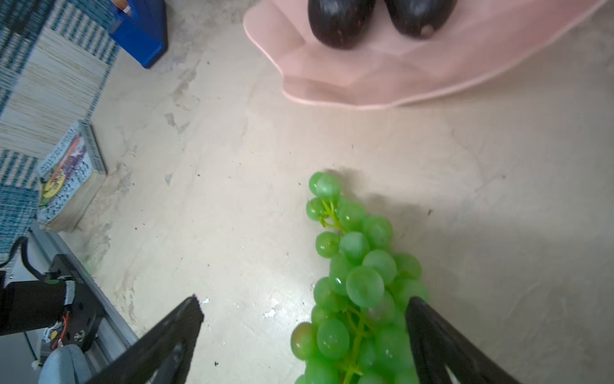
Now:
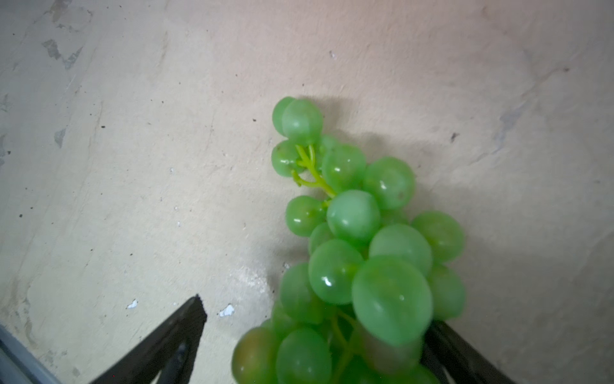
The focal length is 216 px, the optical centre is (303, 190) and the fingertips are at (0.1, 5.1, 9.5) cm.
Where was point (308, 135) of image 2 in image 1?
[330, 196]
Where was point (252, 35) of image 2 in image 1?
[302, 128]
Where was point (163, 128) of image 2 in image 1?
[239, 181]
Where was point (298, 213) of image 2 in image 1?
[323, 243]
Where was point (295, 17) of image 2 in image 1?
[331, 121]
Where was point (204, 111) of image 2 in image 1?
[267, 173]
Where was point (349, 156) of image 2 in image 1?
[356, 211]
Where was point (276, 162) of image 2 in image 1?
[309, 211]
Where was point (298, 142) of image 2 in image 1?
[324, 199]
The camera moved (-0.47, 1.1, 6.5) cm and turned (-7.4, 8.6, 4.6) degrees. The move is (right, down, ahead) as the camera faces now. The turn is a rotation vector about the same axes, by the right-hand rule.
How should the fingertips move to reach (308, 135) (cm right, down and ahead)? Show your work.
Match in image 1: (330, 196)
Lens distortion: small, but non-square pixels can throw off triangulation
Depth by eye ≈ 10.2 cm
Right of the camera ≈ 0.2 cm
Down from the camera ≈ -2.4 cm
Offset = (right, down, depth) - fingertips = (0.2, -2.4, 10.2) - (0.1, 5.1, 9.5) = (0.1, -7.5, 0.7) cm
Between the fingers? no
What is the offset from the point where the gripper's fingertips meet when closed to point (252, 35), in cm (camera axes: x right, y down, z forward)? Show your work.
Match in image 1: (302, 128)
Lens distortion: small
With the camera's turn undone = (302, 128) rotated by (7.4, -8.6, -4.6) degrees = (262, 97)
Shift in y = 97 - 35 = 62 px
Pixels from centre = 97 - 190 = -93 px
Depth = (focal length · move down - pixels from centre · move ahead) / shift = (216 · 1.1 - (-93) · 6.5) / 62 = (237.6 - (-604.5)) / 62 = 842.1 / 62 = 13.6 cm
Right of the camera ≈ -3.2 cm
Down from the camera ≈ -9.1 cm
Offset = (right, down, depth) - fingertips = (-3.2, -9.1, 13.6) - (0.1, 5.1, 9.5) = (-3.3, -14.2, 4.1) cm
Between the fingers? no
